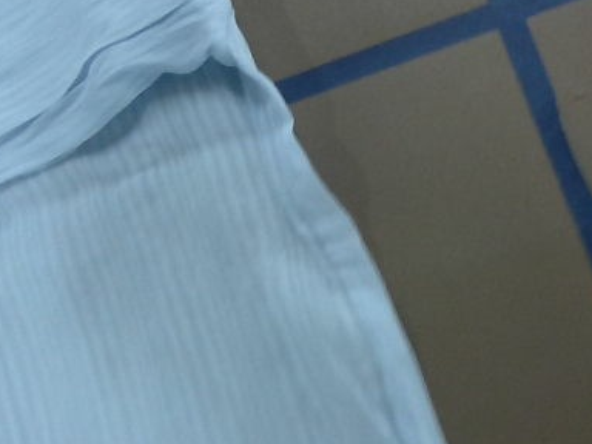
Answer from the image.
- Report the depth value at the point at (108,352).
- 26.3 centimetres, roughly.
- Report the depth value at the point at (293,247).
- 24.8 centimetres, roughly.
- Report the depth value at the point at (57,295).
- 27.0 centimetres, roughly.
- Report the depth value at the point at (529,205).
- 23.0 centimetres, roughly.
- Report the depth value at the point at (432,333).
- 23.5 centimetres, roughly.
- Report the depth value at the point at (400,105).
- 24.5 centimetres, roughly.
